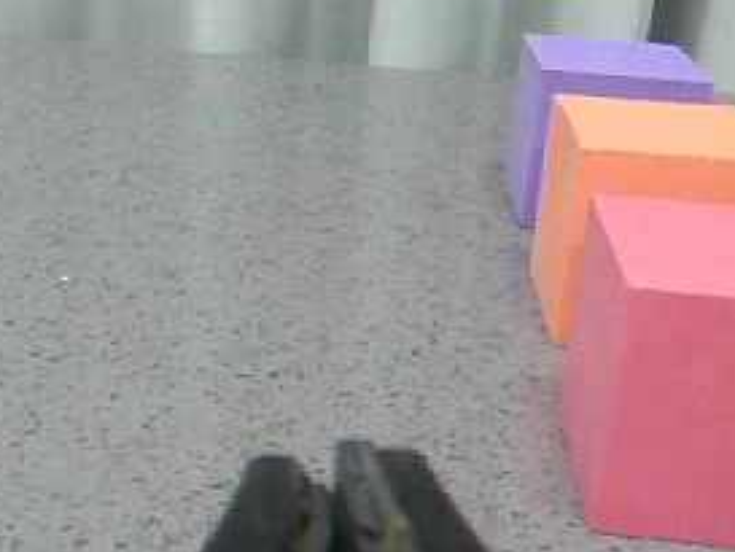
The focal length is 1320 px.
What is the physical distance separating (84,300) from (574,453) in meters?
0.154

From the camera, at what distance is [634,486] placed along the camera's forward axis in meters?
0.297

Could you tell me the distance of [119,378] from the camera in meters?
0.349

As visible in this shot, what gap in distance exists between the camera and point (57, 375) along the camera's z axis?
0.347 metres

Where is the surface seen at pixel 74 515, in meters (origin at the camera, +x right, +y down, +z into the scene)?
(-0.064, 0.052, 0.288)

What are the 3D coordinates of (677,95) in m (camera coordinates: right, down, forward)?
(0.109, -0.064, 0.469)

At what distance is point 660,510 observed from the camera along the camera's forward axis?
0.299 meters

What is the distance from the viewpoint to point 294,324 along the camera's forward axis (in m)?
0.389

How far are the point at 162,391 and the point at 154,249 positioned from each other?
101 millimetres

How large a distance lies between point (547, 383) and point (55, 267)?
0.158m

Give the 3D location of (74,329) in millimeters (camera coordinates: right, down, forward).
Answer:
(-83, 15, 373)

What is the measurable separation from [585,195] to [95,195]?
7.52 inches

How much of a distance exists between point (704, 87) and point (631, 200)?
6.06 inches

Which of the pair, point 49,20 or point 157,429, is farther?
point 49,20

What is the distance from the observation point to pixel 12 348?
1.179ft

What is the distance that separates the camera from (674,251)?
0.299m

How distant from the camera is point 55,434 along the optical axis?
0.318 meters

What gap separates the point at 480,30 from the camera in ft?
2.367

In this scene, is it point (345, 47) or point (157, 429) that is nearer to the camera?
point (157, 429)

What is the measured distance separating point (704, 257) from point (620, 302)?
0.082ft
